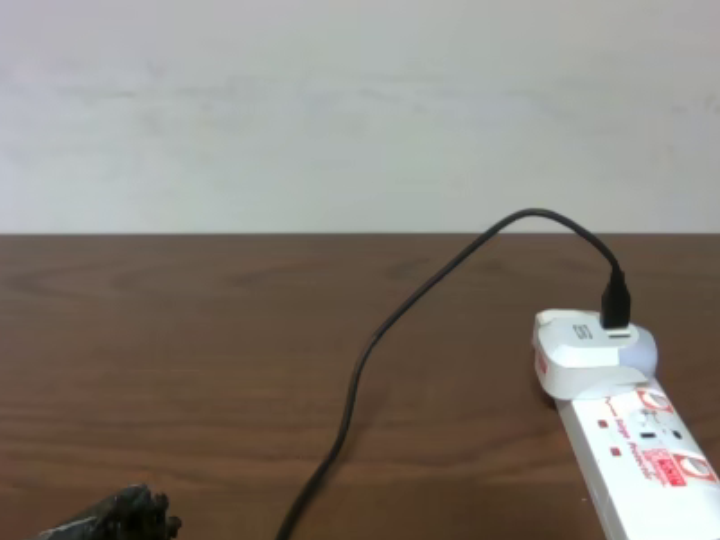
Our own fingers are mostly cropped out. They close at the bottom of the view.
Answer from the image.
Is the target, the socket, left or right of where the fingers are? Right
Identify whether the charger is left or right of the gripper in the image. Left
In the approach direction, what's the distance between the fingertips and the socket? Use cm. About 16.6 cm
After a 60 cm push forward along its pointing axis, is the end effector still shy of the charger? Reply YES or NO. NO
